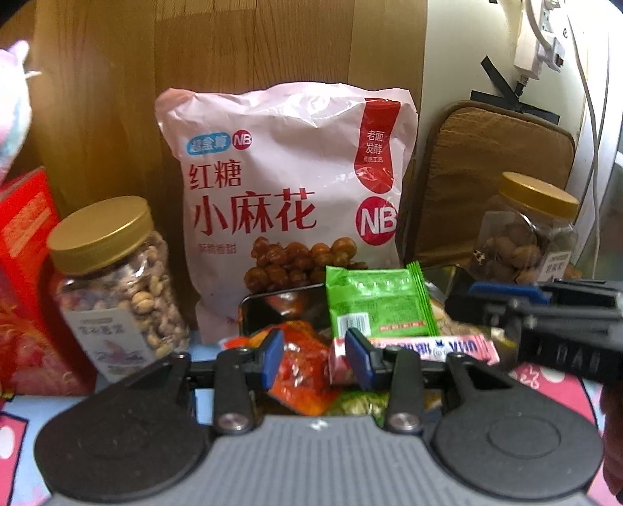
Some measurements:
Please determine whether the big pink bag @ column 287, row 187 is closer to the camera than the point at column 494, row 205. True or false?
True.
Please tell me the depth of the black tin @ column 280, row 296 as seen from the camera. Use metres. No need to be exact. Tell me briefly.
The depth is 0.22m.
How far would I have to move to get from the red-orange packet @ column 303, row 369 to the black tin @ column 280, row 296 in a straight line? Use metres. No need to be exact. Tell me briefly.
Roughly 0.07m in a straight line.
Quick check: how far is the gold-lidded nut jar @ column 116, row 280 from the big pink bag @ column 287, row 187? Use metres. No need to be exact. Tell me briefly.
Roughly 0.14m.
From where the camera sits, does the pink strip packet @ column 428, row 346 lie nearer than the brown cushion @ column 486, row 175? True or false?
True.
